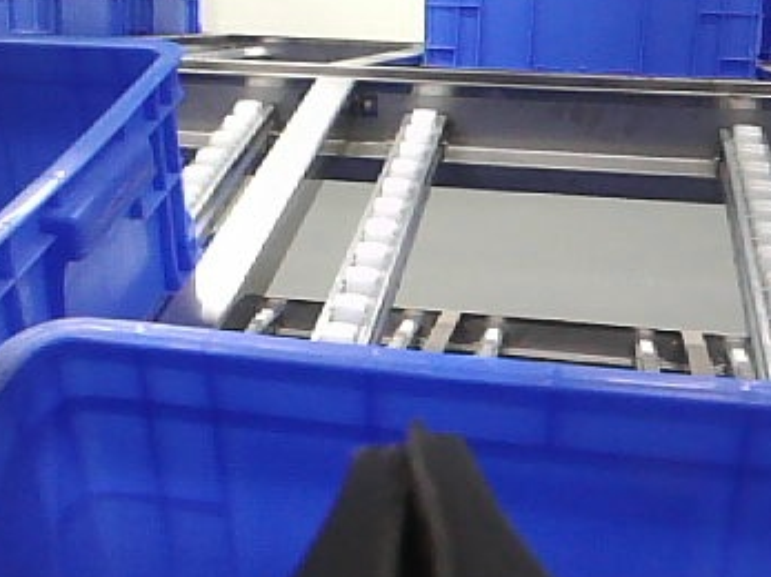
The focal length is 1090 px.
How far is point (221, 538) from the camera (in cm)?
47.4
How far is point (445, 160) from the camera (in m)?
1.093
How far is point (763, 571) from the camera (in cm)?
42.8
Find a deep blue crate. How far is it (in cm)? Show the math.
Pixel: (629, 7)
Endpoints: (428, 6), (761, 12)
Size in pixels = sqrt((761 - 428)**2 + (12 - 6)**2) = 333 px
Real size ~ 42.6 cm
Depth = focal length * real size / size in pixels = 1090 * 42.6 / 333 = 139.4 cm
